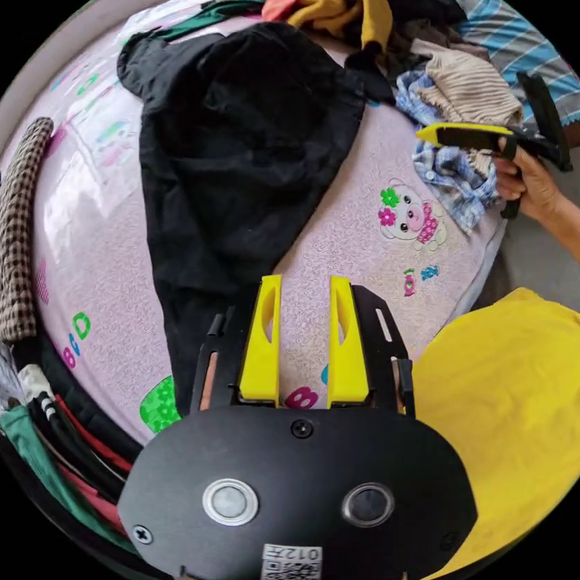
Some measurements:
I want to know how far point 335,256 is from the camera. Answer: 9.9 in.
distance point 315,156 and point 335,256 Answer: Roughly 5.5 in.
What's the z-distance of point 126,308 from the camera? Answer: Depth: 8.6 in.
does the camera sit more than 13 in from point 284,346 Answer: No
